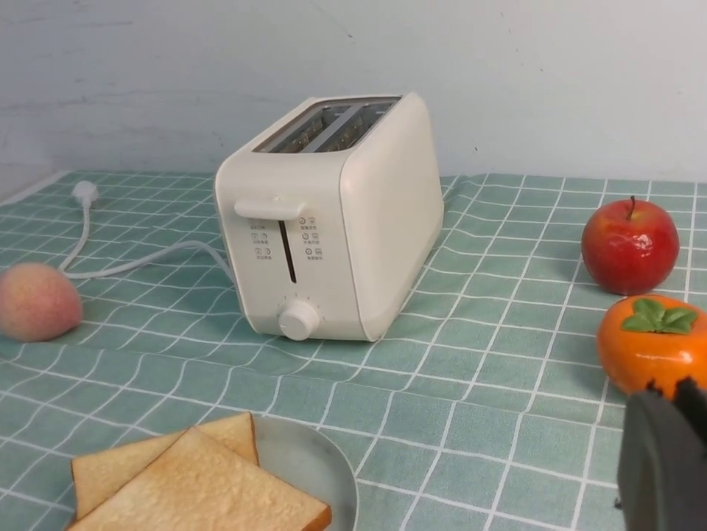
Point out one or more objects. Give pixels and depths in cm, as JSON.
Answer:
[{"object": "plate", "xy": [307, 465], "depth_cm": 46.4}]

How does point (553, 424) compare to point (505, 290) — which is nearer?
point (553, 424)

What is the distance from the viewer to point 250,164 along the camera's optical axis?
20.61 inches

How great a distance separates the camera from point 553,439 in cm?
43.6

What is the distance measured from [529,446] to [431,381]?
0.346 feet

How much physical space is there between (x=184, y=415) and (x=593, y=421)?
31.3cm

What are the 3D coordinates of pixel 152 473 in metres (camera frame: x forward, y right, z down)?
(0.413, -0.121, 0.125)

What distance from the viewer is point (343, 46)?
2.894 feet

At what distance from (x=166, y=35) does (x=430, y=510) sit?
2.752 feet

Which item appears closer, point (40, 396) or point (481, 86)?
point (40, 396)

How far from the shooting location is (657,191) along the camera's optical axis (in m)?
0.74

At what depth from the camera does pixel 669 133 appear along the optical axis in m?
0.74

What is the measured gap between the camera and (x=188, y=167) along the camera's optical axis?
1.12 meters

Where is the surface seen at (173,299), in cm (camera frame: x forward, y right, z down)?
(71.7, -18.8, 3.5)

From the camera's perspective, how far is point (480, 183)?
850 millimetres

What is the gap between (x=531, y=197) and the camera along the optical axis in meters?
0.79

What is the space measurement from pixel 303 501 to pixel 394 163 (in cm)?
29.0
